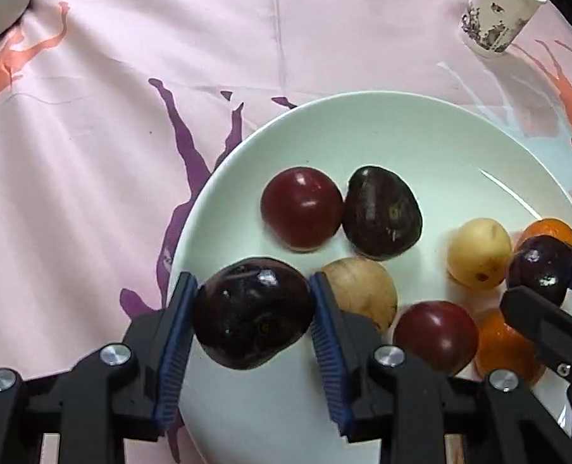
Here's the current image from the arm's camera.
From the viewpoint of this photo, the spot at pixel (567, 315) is 4.2 inches away.
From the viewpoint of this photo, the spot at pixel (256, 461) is 5.5 inches away.
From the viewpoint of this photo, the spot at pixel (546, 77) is 12.0 inches away.
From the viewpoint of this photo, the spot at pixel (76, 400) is 2.5 inches away.
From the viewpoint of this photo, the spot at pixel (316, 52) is 11.0 inches away.
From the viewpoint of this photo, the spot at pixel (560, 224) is 7.1 inches away.
